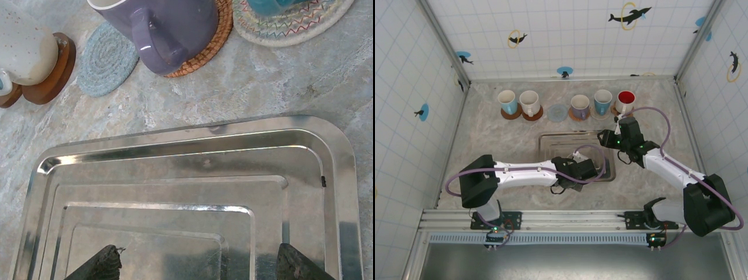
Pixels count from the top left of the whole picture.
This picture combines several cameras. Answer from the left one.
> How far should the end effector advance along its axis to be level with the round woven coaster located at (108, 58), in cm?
around 27.3cm
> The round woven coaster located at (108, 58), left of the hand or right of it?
left
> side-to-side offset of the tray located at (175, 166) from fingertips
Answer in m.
left by 0.018m
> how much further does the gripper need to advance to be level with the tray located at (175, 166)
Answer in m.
around 0.145m
